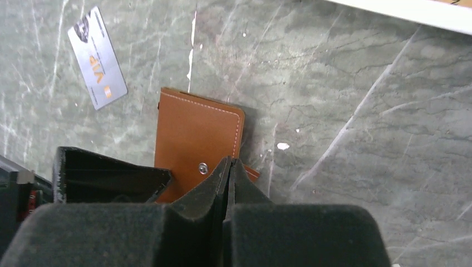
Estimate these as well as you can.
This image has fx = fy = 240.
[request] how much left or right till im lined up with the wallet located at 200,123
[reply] Just about 2.3 cm left.
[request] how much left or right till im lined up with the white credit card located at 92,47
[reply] Just about 14.0 cm left.
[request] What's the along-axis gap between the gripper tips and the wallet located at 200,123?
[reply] Around 3.4 cm to go.
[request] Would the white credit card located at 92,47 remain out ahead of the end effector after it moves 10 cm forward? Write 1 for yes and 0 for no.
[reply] 1
